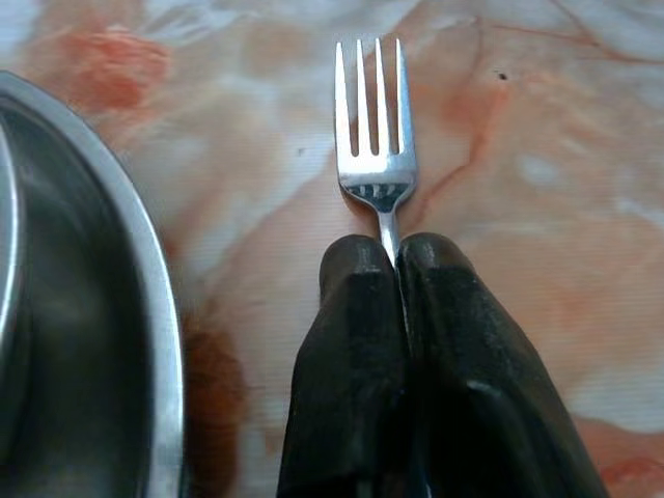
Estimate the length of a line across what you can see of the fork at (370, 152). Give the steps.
True size ≈ 2.4 cm
Opposite edges: (336, 156), (414, 149)
Size in the image = √((414 − 336)² + (156 − 149)²) = 78 px
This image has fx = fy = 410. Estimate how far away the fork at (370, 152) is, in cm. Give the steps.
Distance from the camera = focal length × true size ÷ size in the image = 410 × 2.4 ÷ 78 = 12.6 cm
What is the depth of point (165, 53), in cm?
14.4
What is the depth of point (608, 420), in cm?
8.7
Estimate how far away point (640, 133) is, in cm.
13.1
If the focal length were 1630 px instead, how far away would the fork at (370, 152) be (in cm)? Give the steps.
Distance from the camera = focal length × true size ÷ size in the image = 1630 × 2.4 ÷ 78 = 50.2 cm
